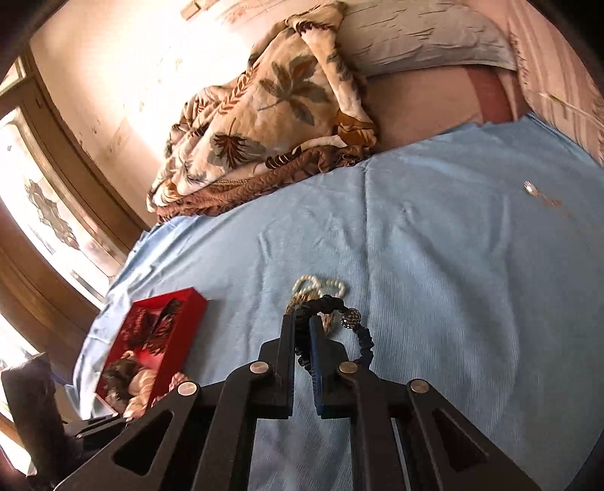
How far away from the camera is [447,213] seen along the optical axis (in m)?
0.226

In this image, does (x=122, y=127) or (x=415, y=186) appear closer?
(x=415, y=186)

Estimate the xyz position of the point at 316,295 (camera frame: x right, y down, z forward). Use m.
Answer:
(0.020, 0.038, 0.250)

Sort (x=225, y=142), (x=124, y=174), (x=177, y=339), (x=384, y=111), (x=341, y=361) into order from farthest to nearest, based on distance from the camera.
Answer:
(x=124, y=174) > (x=225, y=142) > (x=384, y=111) > (x=177, y=339) > (x=341, y=361)

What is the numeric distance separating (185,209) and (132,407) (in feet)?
1.943

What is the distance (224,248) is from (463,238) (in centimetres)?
39.2

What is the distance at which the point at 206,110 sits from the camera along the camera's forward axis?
549 mm

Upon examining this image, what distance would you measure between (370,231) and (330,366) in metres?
0.222

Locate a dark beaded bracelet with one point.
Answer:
(362,340)

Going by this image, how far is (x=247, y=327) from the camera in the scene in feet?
0.877

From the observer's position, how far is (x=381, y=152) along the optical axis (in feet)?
1.380

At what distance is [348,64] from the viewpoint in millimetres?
286

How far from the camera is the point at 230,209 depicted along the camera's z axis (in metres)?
0.582

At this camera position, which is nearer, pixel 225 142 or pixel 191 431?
pixel 191 431

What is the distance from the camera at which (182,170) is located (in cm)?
54.9

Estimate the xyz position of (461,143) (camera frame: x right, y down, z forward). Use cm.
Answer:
(28.6, -20.5, 29.3)

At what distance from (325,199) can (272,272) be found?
152 mm

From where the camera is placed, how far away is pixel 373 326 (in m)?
0.194
